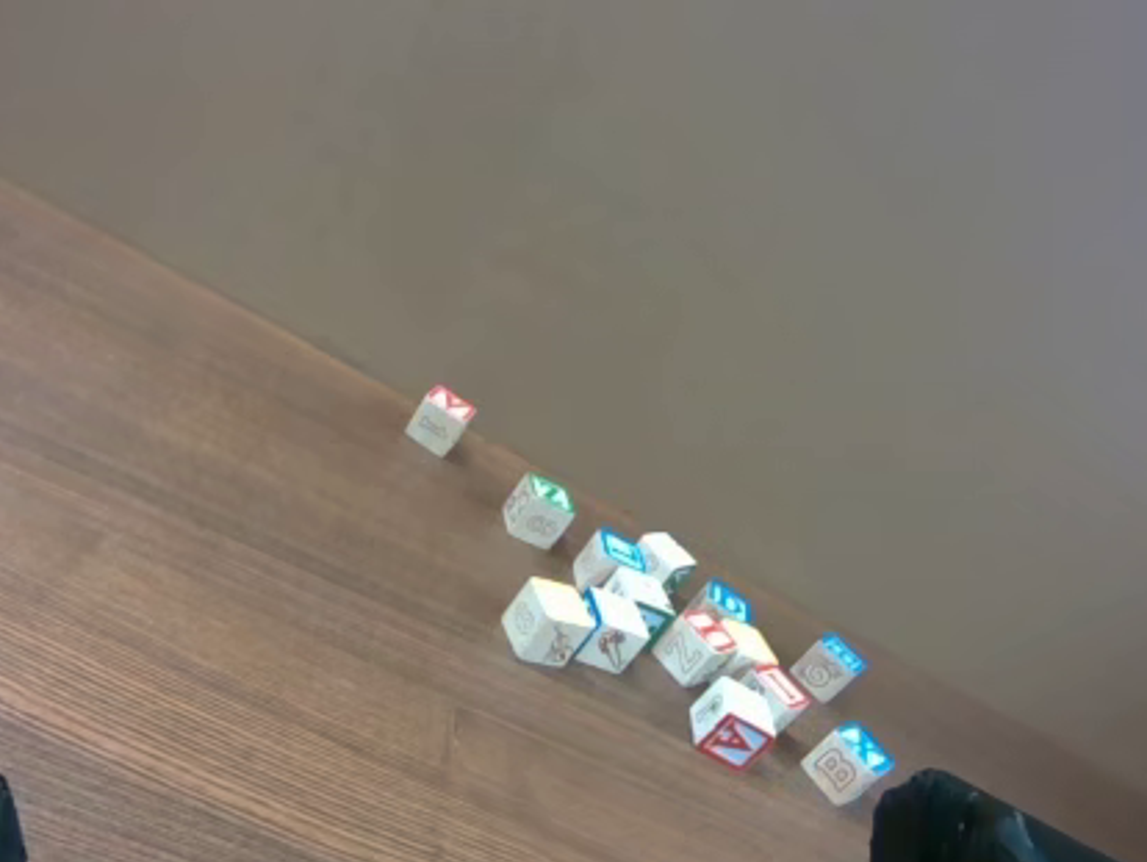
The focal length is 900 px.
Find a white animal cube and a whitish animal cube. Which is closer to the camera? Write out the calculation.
White animal cube: at (547, 622), depth: about 43.7 cm
Whitish animal cube: at (846, 760), depth: about 48.4 cm
Comparison: 43.7 < 48.4
Answer: white animal cube
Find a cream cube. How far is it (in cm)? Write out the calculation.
Pixel: (613, 647)
Edges: (607, 668), (619, 597)
Size in the image = sqrt((619 - 607)^2 + (668 - 597)^2) = 72 px
Real size: about 3.7 cm
Distance = focal length * real size / size in the image = 900 * 3.7 / 72 = 46.2 cm
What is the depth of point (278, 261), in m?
0.595
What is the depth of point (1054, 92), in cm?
51.4
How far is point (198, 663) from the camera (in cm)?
32.9
